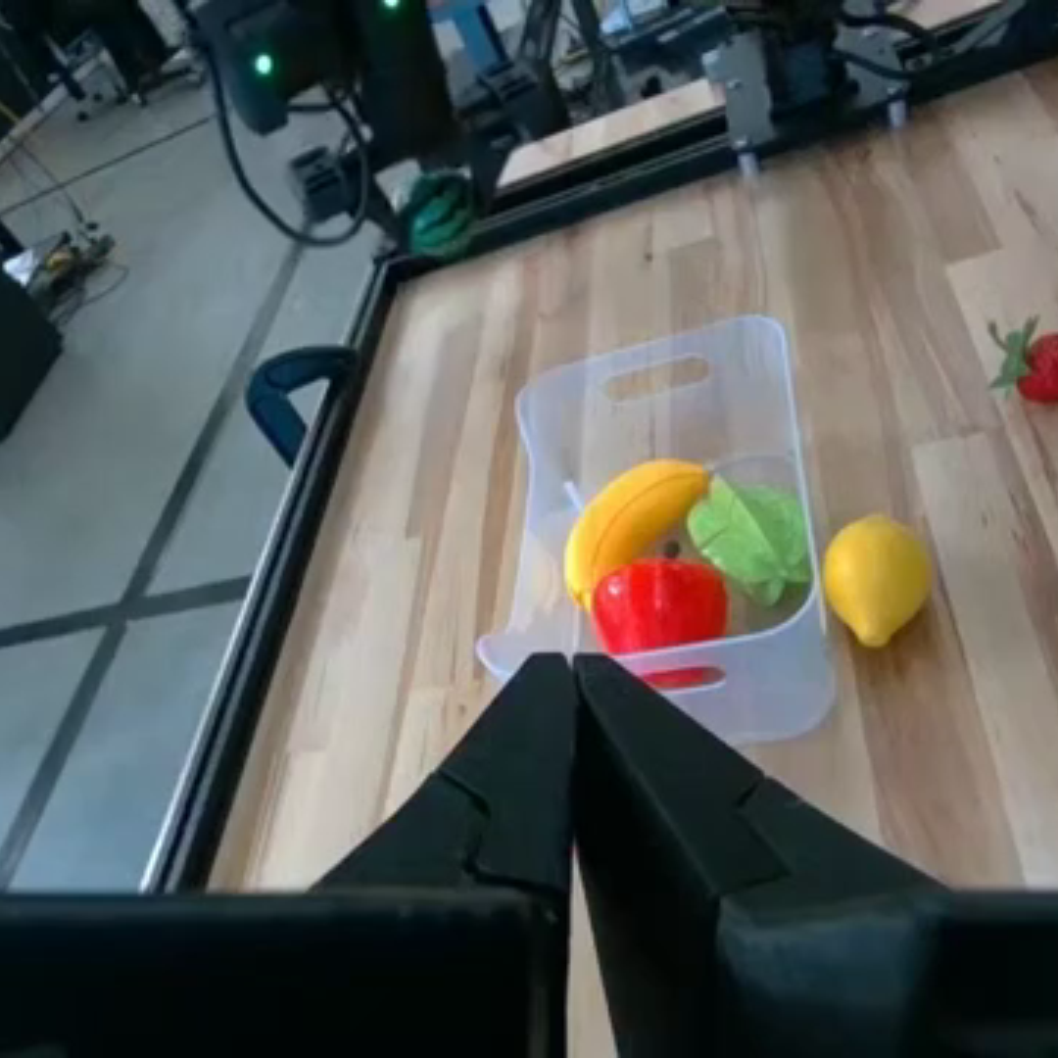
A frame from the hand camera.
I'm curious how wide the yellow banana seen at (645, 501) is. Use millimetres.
About 35 millimetres

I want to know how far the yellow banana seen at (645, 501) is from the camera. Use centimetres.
About 44.7 centimetres

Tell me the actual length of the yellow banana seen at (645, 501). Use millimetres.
About 78 millimetres

